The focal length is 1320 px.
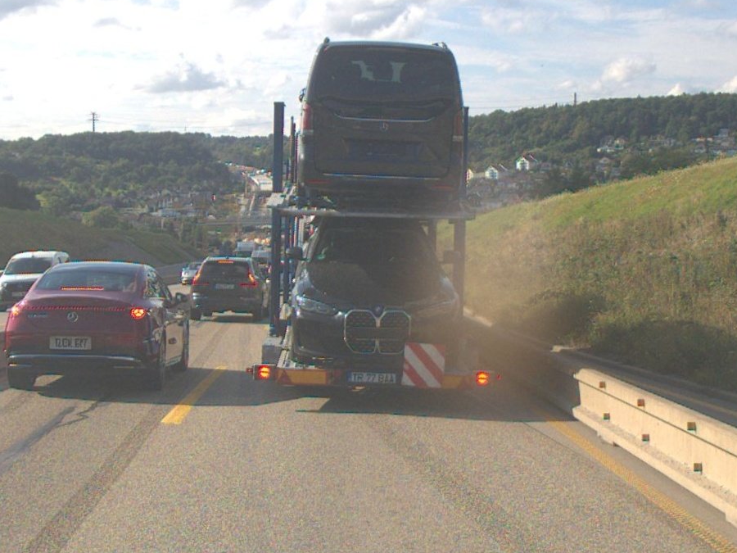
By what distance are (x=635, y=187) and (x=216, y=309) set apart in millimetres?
43496

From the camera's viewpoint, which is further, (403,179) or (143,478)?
(403,179)

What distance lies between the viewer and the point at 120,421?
499 inches

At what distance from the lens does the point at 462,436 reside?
11781 millimetres

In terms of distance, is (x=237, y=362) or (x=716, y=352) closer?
(x=716, y=352)

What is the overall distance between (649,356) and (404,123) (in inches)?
267

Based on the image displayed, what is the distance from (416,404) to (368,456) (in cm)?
354

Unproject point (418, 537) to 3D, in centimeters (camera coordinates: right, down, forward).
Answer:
(28, 141, 756)

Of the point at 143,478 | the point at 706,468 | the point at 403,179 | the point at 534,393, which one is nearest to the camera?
the point at 706,468

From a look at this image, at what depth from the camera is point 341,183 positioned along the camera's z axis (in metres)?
14.2

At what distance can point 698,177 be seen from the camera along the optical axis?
61.8m

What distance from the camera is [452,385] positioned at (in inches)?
545

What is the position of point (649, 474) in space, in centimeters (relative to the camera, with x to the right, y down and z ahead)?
(208, 140, 986)

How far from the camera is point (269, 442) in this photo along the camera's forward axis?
11.4 m

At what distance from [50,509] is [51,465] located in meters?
1.82

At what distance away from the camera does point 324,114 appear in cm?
1411

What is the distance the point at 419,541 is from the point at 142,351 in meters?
7.69

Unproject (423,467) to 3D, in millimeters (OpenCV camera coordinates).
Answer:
(417, 1375, 10024)

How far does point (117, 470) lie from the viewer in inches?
376

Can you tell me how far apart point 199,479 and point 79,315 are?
5.31 m

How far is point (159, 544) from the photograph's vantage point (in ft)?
23.7

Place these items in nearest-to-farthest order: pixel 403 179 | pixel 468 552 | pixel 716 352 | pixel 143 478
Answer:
pixel 468 552 < pixel 143 478 < pixel 403 179 < pixel 716 352

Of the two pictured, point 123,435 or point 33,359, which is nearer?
point 123,435
